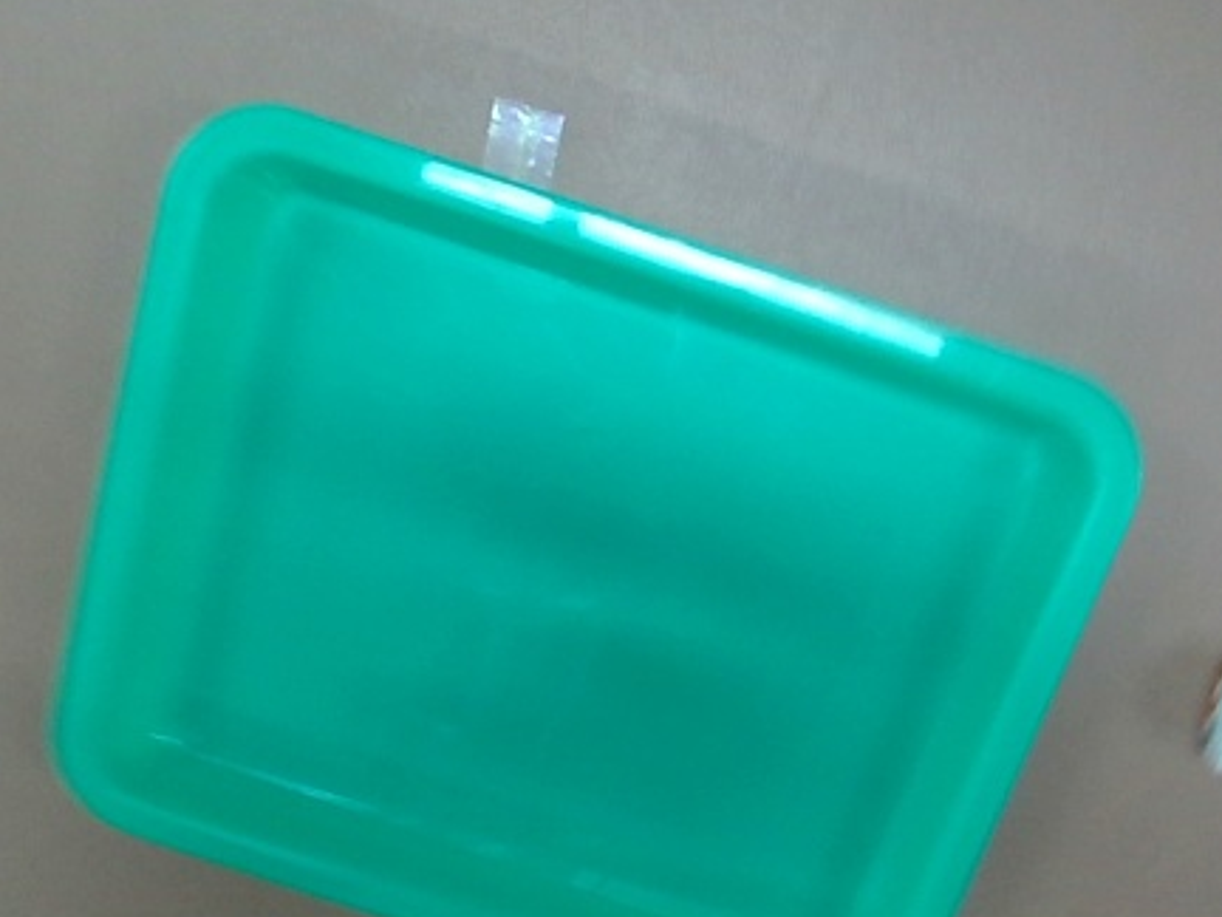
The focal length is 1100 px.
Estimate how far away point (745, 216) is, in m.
0.366
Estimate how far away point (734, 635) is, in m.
0.411
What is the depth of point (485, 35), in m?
0.354
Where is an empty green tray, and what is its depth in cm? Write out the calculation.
Pixel: (578, 621)
Edge pixels: (112, 438), (1030, 744)
Size in the image = sqrt((1030 - 112)**2 + (744 - 438)**2) = 968 px
Real size ~ 33.5 cm
Distance from the camera = focal length * real size / size in the image = 1100 * 33.5 / 968 = 38.1 cm
